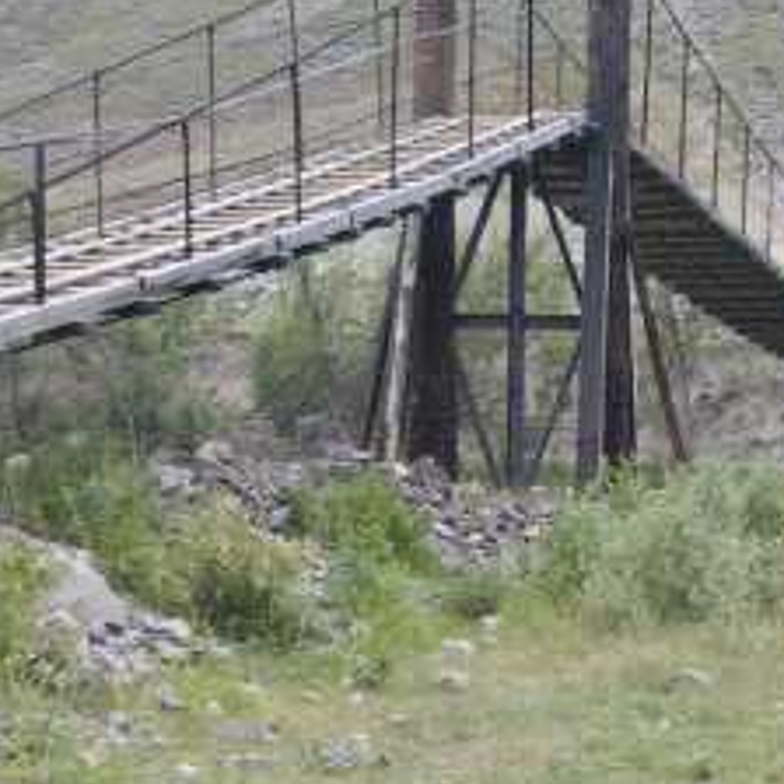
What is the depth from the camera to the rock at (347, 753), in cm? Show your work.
Edges: (318, 758), (381, 751)
True size parallel to the image plane ≈ 24.8 cm
Size in pixels = √((381 − 318)² + (758 − 751)²) = 63 px
Focal length ≈ 1900 px
Depth = focal length × true size ÷ size in pixels = 1900 × 24.8 ÷ 63 = 747.9 cm
